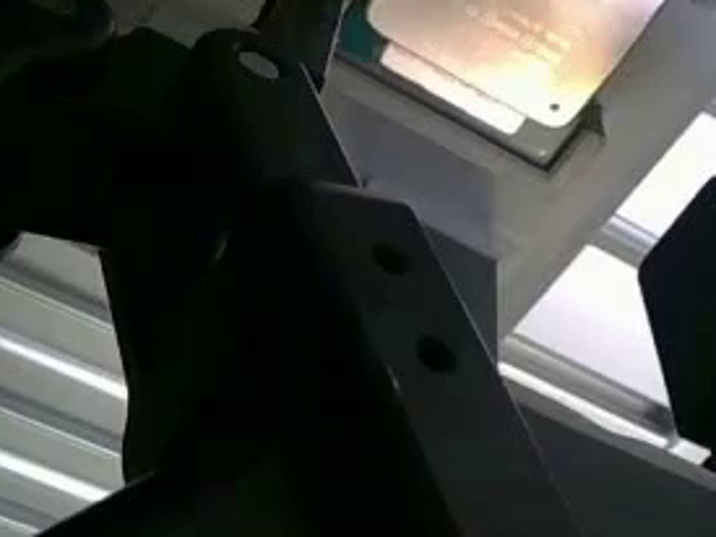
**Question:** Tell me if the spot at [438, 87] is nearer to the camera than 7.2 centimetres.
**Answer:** No

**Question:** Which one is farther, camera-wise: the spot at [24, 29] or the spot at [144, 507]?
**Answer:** The spot at [24, 29]

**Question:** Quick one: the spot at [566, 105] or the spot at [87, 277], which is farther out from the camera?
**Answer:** The spot at [87, 277]

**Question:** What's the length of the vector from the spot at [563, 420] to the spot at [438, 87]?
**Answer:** Approximately 9.9 centimetres

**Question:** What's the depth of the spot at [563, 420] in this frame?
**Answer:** Approximately 9.1 centimetres

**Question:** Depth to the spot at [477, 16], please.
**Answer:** Approximately 16.8 centimetres

